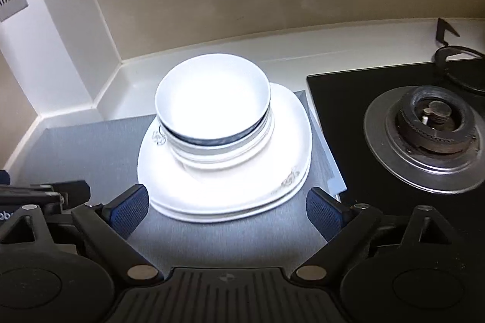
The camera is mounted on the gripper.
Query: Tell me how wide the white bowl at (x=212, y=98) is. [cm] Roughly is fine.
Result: about 12 centimeters
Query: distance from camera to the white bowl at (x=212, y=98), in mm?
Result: about 301 millimeters
